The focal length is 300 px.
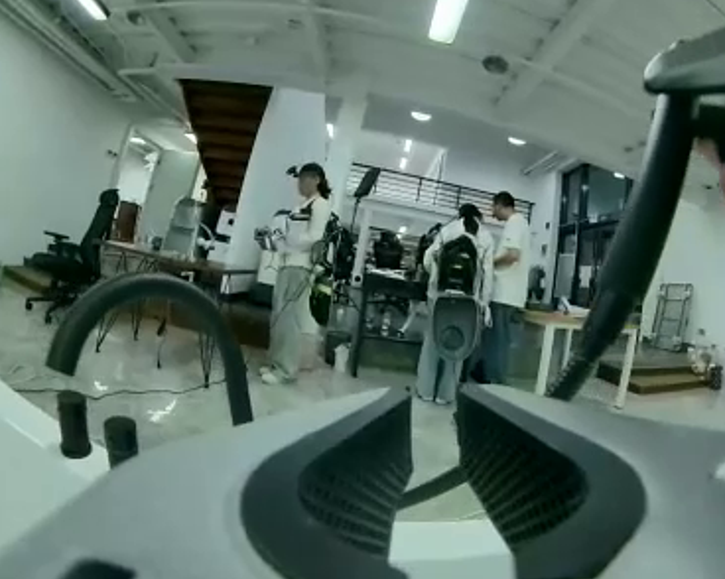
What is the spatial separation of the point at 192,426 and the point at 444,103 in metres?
3.249

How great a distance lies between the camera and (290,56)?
8.322 feet

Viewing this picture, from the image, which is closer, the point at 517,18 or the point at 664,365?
the point at 517,18

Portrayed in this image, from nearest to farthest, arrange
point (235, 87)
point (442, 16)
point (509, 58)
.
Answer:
point (442, 16), point (509, 58), point (235, 87)

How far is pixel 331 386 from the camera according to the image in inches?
87.12

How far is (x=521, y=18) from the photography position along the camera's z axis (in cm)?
140.9

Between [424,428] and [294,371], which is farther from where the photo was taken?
[294,371]

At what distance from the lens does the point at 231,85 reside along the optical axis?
10.260ft

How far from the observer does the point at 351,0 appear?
66.83 inches

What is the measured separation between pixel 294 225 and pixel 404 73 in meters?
1.975

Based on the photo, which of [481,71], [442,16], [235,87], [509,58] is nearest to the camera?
[442,16]

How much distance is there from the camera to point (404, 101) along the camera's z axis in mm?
2638

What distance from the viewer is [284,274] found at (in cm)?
205.9

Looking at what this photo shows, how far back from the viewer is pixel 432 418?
187.3 cm

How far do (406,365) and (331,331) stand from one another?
0.772m

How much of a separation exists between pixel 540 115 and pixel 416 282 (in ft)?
7.780

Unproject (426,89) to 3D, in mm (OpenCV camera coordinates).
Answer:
(585, -2033, 2561)

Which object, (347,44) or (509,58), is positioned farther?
(347,44)

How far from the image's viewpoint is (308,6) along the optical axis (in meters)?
1.651

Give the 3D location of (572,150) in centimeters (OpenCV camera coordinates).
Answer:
(235.1, -155.8, 260.0)

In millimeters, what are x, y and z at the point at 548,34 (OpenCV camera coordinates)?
(1327, -1921, 1451)

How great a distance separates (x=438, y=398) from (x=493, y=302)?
0.871 m

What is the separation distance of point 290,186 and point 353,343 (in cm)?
191.9
